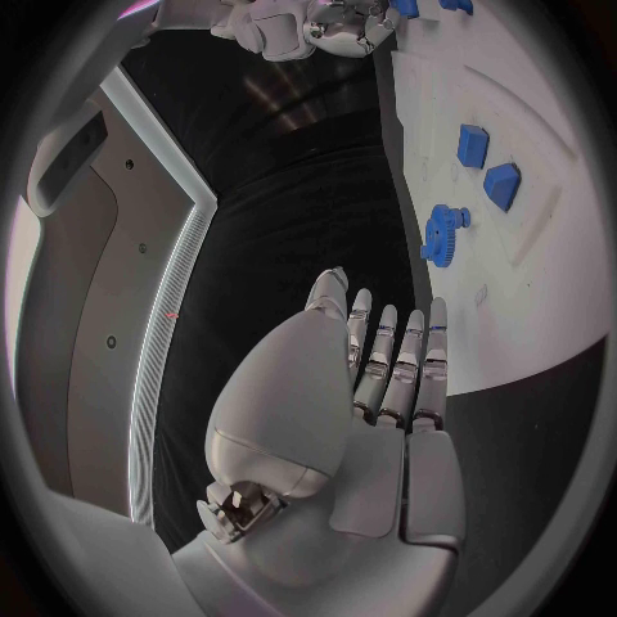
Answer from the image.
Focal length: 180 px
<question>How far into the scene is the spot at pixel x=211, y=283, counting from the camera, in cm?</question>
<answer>It's roughly 110.2 cm from the lens.</answer>
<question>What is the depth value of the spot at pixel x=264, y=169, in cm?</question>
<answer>Roughly 121.6 cm from the viewpoint.</answer>
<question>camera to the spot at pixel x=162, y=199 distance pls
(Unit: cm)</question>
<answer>Looks like 101.3 cm.</answer>
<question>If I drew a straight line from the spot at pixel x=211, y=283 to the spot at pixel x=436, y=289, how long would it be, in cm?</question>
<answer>My estimate is 125.6 cm.</answer>
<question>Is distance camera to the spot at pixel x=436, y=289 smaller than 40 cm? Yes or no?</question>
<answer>yes</answer>
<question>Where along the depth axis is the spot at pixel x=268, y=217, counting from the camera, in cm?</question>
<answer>Close to 104.4 cm.</answer>
